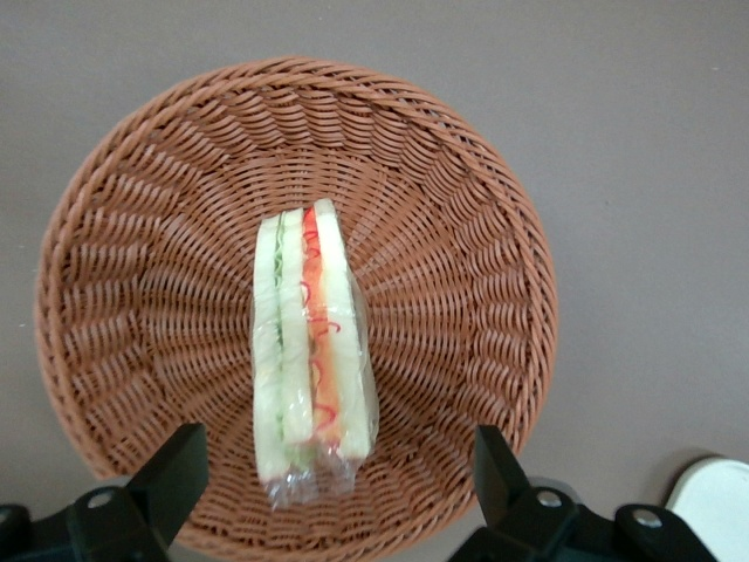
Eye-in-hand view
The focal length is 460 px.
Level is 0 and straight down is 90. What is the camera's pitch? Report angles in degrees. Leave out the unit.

84

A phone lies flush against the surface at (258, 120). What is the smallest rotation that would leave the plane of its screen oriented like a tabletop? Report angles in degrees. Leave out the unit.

64

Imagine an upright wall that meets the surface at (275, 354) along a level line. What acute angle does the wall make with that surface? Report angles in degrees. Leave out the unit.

58

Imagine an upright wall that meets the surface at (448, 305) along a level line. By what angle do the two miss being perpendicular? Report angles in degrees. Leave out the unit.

5

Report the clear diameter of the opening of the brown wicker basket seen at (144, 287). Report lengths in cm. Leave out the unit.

27.1

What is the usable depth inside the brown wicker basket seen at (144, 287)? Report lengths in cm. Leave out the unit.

4.8

